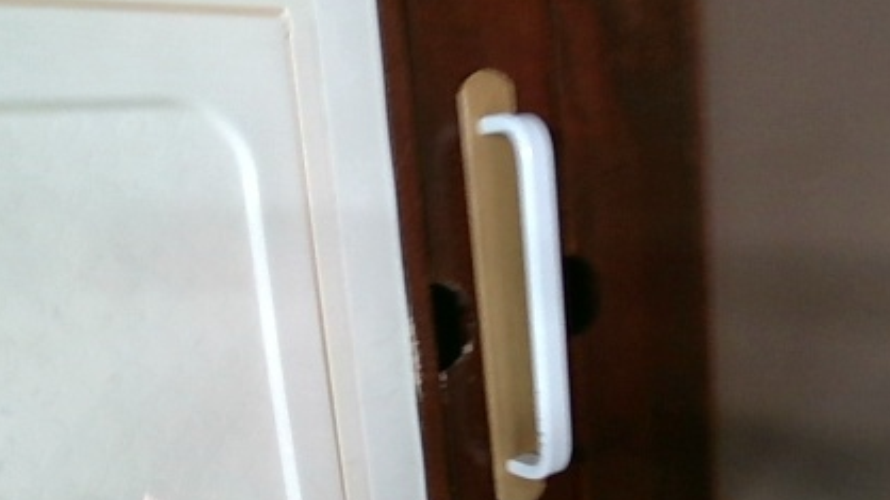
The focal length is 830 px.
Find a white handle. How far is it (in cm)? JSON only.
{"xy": [522, 128], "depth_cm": 35.6}
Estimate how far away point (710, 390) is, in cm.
49.3
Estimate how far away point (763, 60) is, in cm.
42.0
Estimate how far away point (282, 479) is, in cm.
34.3
